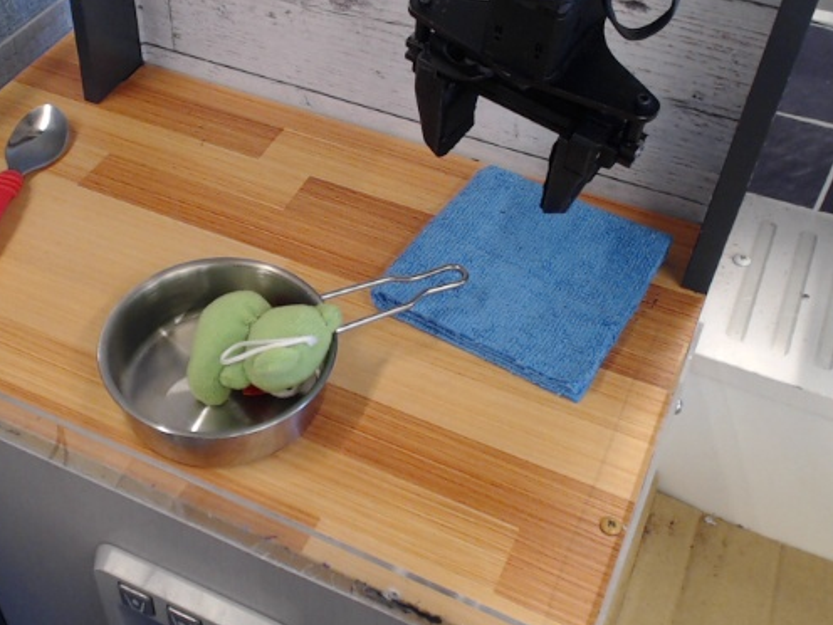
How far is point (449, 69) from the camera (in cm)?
39.7
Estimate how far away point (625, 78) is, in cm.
36.8
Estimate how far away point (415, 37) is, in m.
0.408
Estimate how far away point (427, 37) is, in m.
0.404
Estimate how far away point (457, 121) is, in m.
0.430
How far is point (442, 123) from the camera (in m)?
0.416
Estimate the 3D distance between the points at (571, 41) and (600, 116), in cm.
3.0
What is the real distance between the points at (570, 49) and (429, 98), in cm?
6.3
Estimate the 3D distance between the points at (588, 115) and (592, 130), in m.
0.006
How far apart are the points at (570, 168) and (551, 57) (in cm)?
4.7
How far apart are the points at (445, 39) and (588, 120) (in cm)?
6.5
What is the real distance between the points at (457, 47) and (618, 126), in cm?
6.9
